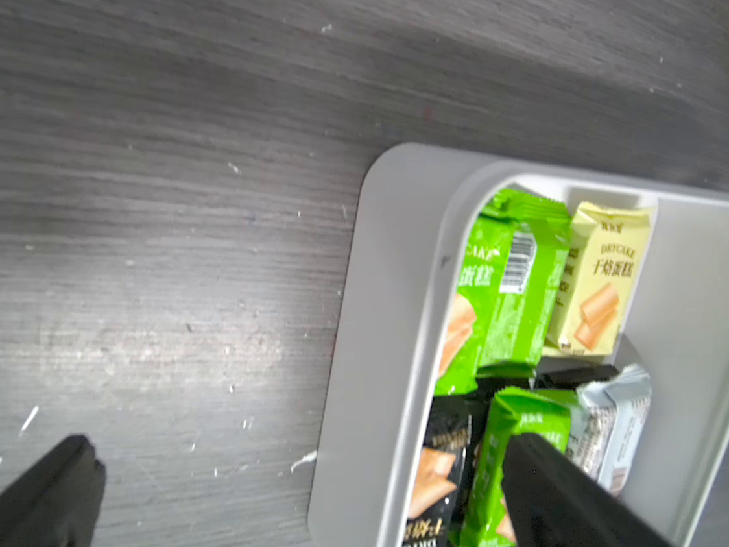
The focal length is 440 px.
<question>distance from the spot at (551, 188) to the spot at (365, 508), in cm? A rough figure will do. Leave out the unit.</question>
<answer>15</answer>
<question>how far away is the spot at (190, 136) from the spot at (645, 75)
Report lengths in cm. A rough figure will do. Leave out the unit.</question>
<answer>23</answer>
<question>Let me know the depth of the spot at (551, 188). Report lengths in cm. A rough figure will do. Leave out the unit.</question>
<answer>22</answer>
<question>the spot at (365, 508) or the spot at (190, 136) nearer to camera</question>
<answer>spot at (190, 136)</answer>
<question>At what distance from the camera does the spot at (458, 488) appear, in cm? A rough figure will do. Leave out the unit.</question>
<answer>20</answer>
<question>Give the 3D distance separating the spot at (219, 491) and the spot at (458, 488). Report lengths in cm. A rough figure will do. Leave out the unit.</question>
<answer>10</answer>
<question>In this picture, how far from the camera is the spot at (153, 394), in cm? A rough figure will do. Leave out the unit.</question>
<answer>16</answer>
